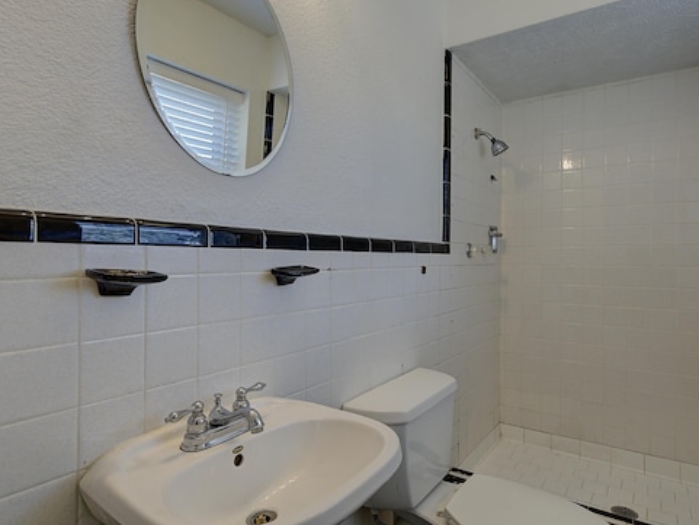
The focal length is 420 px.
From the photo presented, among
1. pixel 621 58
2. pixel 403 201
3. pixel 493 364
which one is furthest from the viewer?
pixel 493 364

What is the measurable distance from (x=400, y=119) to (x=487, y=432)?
1.90 m

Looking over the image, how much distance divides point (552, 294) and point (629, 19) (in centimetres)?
147

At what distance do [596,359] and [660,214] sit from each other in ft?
2.89

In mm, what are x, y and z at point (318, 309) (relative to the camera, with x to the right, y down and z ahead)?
(-88, 140, 1290)

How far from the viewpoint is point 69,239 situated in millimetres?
776

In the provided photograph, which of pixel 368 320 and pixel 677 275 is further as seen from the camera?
pixel 677 275

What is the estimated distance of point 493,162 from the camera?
257 centimetres

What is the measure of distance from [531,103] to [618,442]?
206 cm

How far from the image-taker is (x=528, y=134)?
2.60m

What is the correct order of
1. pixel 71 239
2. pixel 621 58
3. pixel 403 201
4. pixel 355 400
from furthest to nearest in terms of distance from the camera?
1. pixel 621 58
2. pixel 403 201
3. pixel 355 400
4. pixel 71 239

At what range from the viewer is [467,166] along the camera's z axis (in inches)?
87.4

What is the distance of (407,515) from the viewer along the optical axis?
1444 mm

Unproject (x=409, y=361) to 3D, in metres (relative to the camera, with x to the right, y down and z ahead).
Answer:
(0.25, 0.40, 1.72)

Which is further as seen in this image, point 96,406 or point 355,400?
point 355,400

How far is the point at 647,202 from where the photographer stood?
2240mm

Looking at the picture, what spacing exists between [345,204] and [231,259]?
480mm

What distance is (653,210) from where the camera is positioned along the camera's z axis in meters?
2.23

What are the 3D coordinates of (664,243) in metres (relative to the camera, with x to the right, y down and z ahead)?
(1.70, -0.10, 2.19)

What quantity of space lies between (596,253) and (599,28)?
1195mm

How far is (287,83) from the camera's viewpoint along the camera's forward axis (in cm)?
120

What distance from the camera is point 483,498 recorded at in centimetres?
141

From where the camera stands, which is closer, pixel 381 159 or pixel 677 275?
pixel 381 159
